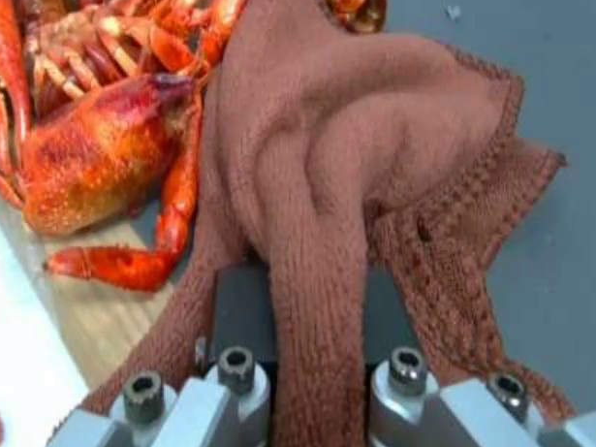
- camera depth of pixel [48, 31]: 17.0 centimeters
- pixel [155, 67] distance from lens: 16.8 centimeters
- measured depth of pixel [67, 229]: 15.0 centimeters
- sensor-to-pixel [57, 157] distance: 14.5 centimeters
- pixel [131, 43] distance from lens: 17.2 centimeters
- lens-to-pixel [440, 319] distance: 14.3 centimeters
